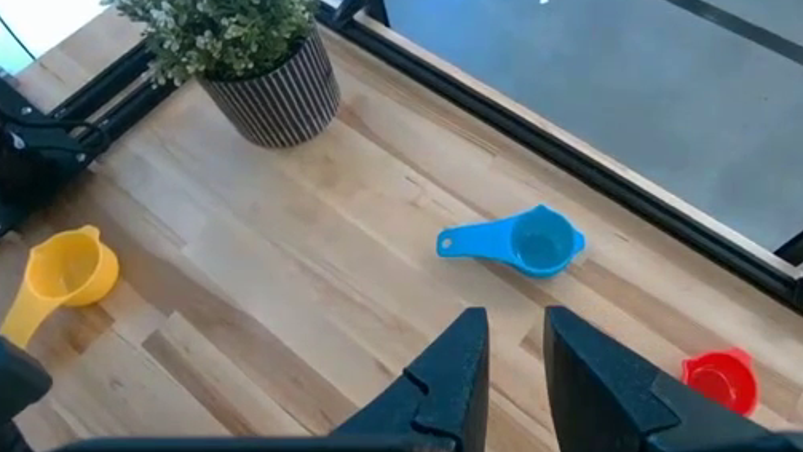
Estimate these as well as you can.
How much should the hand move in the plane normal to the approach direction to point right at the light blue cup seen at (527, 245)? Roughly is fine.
It's 2in to the right and 5in down in the gripper's frame.
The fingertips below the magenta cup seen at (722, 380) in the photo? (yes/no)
No.
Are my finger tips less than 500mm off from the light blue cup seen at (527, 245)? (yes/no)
yes
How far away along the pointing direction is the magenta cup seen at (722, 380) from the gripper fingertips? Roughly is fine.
About 11in along the axis.
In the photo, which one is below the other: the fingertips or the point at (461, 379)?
In the photo, the point at (461, 379) is below the fingertips.
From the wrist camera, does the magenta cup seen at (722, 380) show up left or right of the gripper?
Easy: right.
